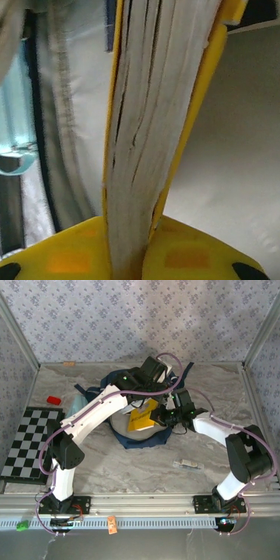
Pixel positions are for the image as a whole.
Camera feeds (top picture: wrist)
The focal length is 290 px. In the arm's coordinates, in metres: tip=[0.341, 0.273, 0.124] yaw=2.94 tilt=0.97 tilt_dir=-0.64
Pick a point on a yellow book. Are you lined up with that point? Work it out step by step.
Yellow book: pixel (160, 92)
Going straight down, the gripper lands at: (256, 182)
Offset right in the picture ≈ 0.029 m, after correcting for the viewing angle (in raw pixels, the point is left of the landing spot)
Offset up in the picture ≈ 0.044 m
Picture right, in the arm's axes = (cos(yaw), sin(yaw)) = (cos(2.94), sin(2.94)) = (-0.980, 0.200)
Picture up, in the arm's axes = (-sin(yaw), cos(yaw)) = (-0.200, -0.980)
Move = offset right * picture right + offset up * picture up = 0.029 * (-0.980, 0.200) + 0.044 * (-0.200, -0.980) = (-0.037, -0.037) m
Goal = tip + move = (0.341, 0.273) + (-0.037, -0.037) = (0.304, 0.236) m
Length of the move = sqrt((-0.037)^2 + (-0.037)^2) = 0.052 m
Lined up (within 0.02 m)? 0.052 >= 0.02, so no
